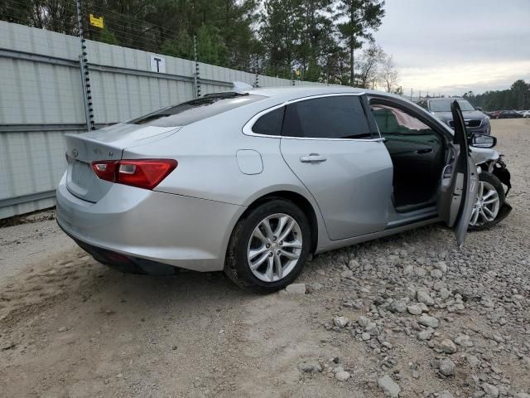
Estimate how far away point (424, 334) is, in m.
2.674
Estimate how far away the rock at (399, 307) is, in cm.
298.8
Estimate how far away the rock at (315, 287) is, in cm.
335.3
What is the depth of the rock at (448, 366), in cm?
234.2
